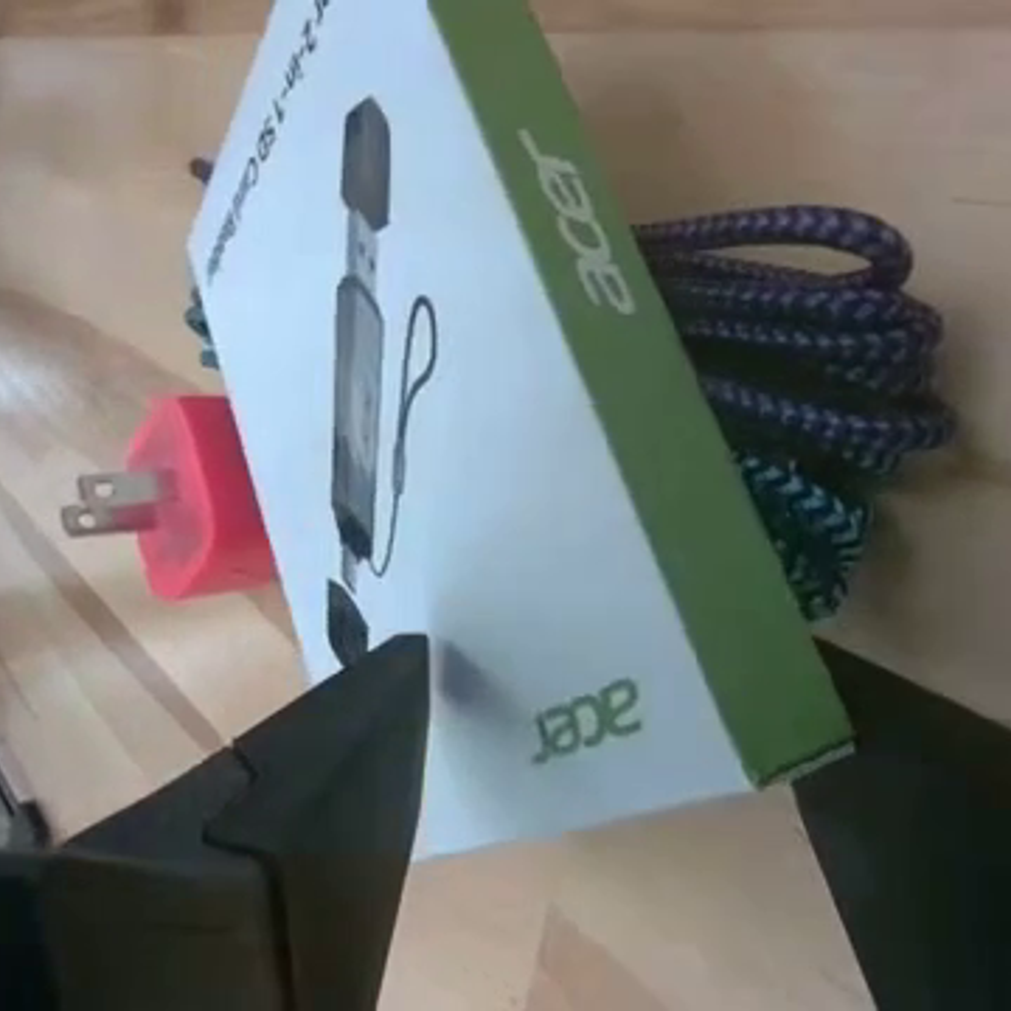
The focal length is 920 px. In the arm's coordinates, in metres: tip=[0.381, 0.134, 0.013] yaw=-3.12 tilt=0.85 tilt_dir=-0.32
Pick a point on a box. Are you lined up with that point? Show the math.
Box: at (506, 506)
Spot straight below the gripper: (605, 666)
Offset right in the image ≈ 0.004 m
Offset up in the image ≈ 0.021 m
Image right, in the arm's axes = (cos(yaw), sin(yaw)) = (cos(-3.12), sin(-3.12)) = (-1.000, -0.022)
Image up, in the arm's axes = (-sin(yaw), cos(yaw)) = (0.022, -1.000)
Move = offset right × image right + offset up × image up = 0.004 × (-1.000, -0.022) + 0.021 × (0.022, -1.000) = (-0.004, -0.021) m
New position = tip + move = (0.381, 0.134) + (-0.004, -0.021) = (0.377, 0.113) m
Distance to move = √((-0.004)² + (-0.021)²) = 0.021 m
Lined up (within 0.02 m)? 0.021 ≥ 0.02, so no
